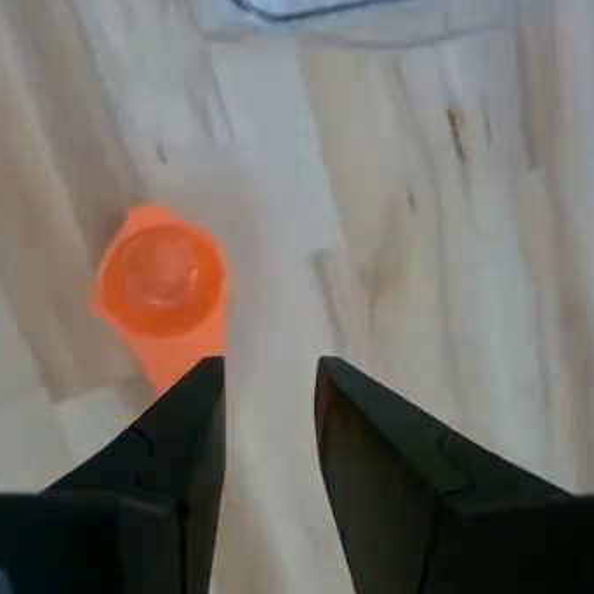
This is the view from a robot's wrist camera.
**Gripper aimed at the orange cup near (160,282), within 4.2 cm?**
no

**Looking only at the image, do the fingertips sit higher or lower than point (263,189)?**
Lower.

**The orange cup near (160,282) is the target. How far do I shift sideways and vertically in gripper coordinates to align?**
3.9 cm to the left, then 3.9 cm down.

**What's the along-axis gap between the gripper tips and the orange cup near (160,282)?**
16.3 cm.

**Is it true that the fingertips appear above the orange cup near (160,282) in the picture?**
No.

